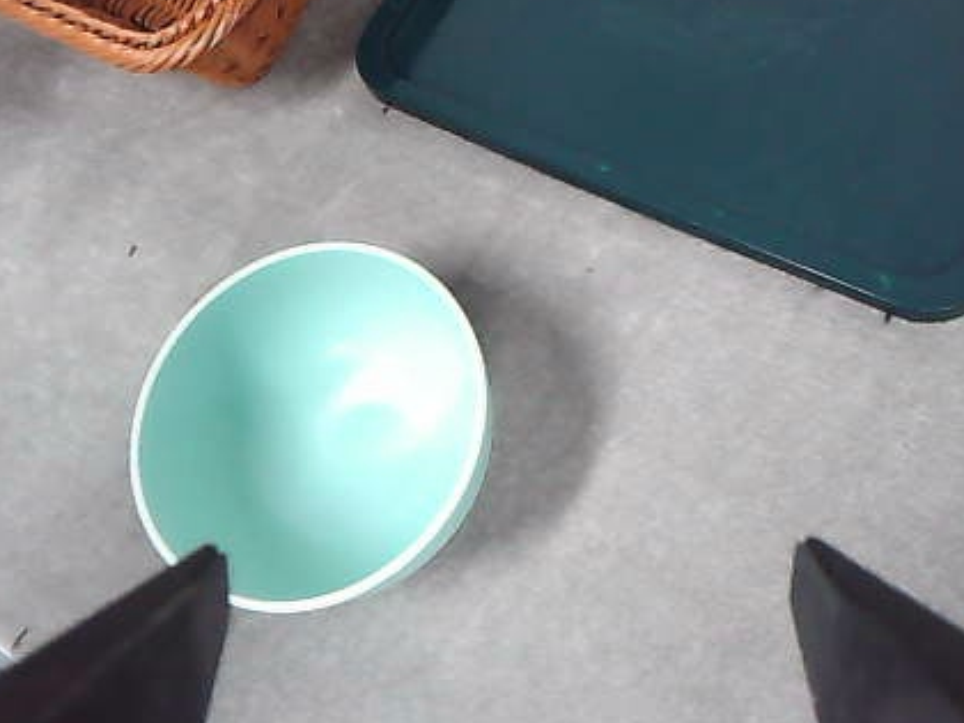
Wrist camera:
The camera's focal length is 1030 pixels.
| TCP correction for the dark tray at 825,65 | 11.5 cm to the right and 2.4 cm up |
| sideways offset of the teal bowl at 311,439 from fingertips | 7.4 cm to the left |
| the dark tray at 825,65 forward distance from tips along the approach axis | 28.5 cm |
